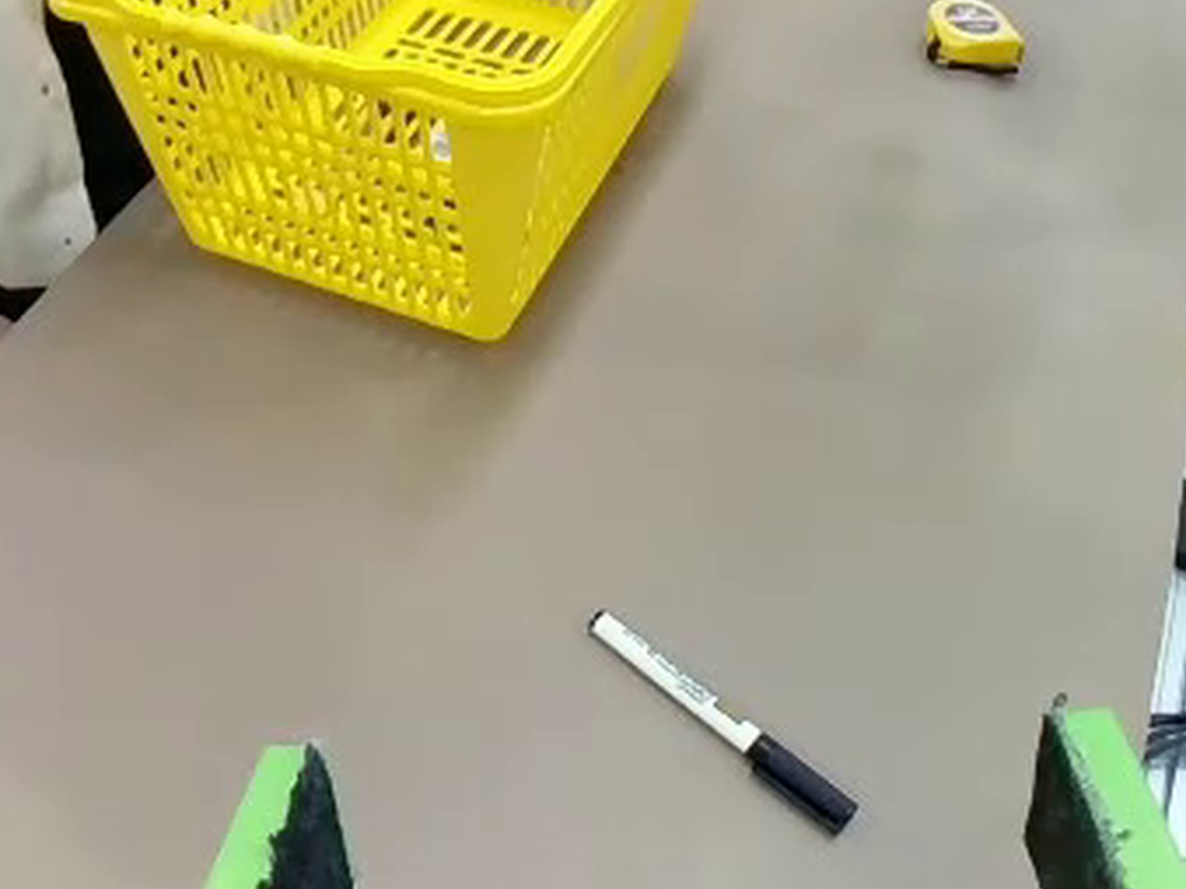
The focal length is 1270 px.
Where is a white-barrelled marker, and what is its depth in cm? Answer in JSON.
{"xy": [806, 792], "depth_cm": 48.4}
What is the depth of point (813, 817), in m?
0.486
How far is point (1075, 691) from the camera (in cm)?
53.1
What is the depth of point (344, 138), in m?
0.525
